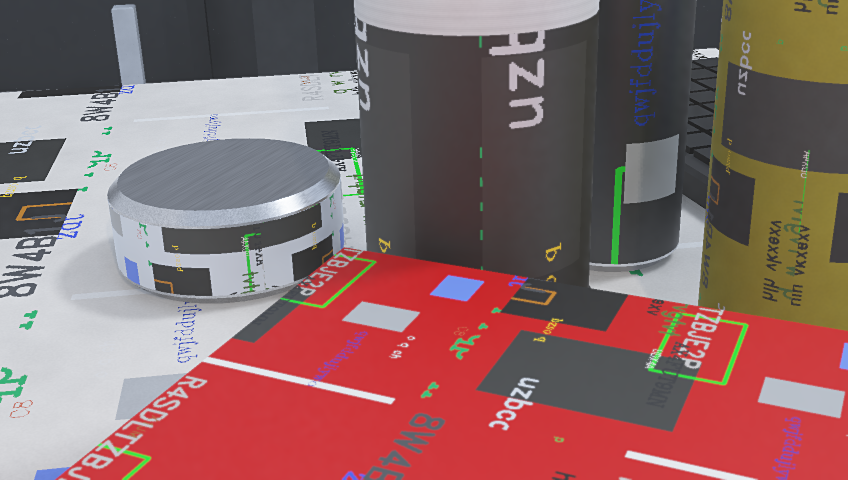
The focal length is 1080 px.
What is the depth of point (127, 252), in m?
0.381
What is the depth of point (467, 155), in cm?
25.1
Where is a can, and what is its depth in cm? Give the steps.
Location: (226, 219)
Endpoints: (113, 232), (342, 209)
Apparent size = sqrt((342 - 113)^2 + (232 - 209)^2) = 230 px
Physical size ≈ 8.1 cm
Depth = focal length * physical size / apparent size = 1080 * 8.1 / 230 = 38.0 cm
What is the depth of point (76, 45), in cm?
327.9
